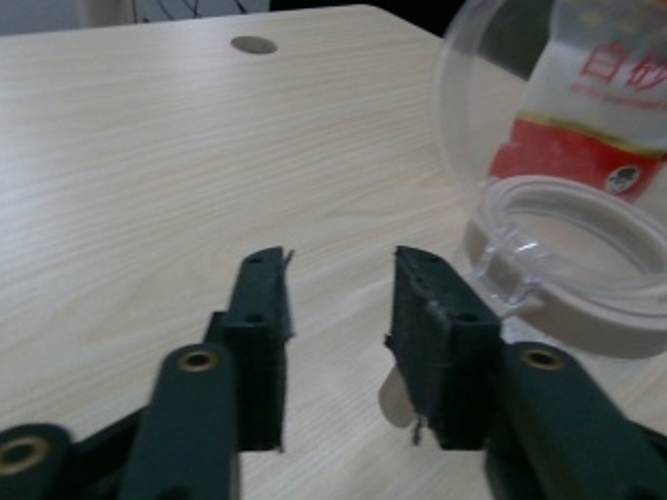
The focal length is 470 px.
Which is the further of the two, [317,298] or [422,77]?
[422,77]

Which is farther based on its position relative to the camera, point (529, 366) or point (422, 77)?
point (422, 77)

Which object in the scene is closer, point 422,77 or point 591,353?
point 591,353

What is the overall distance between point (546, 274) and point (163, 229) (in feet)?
0.661

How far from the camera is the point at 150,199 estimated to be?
278 mm

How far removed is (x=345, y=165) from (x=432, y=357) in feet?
0.910

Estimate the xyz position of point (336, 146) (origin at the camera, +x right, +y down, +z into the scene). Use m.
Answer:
(0.002, -0.082, 0.367)

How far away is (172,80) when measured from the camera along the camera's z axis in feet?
1.288

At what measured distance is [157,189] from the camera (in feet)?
0.939

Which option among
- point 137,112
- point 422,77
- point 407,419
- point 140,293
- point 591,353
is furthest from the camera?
point 422,77

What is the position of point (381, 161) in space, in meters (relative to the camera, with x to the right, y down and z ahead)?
(0.036, -0.069, 0.364)

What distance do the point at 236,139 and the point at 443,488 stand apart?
26.5 centimetres

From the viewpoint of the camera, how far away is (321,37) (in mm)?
535

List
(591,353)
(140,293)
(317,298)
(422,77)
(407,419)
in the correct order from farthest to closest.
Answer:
(422,77), (317,298), (140,293), (407,419), (591,353)

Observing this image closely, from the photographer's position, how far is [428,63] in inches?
21.39

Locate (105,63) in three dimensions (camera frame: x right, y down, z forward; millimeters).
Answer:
(-200, -164, 392)

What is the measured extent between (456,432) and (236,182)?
0.252m

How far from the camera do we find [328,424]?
0.199m

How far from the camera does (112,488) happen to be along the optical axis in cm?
6.0

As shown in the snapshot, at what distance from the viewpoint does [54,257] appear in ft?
0.758

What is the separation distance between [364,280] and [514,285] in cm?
12.8

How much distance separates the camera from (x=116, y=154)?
30.3 cm

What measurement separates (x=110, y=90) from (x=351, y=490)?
0.341 m
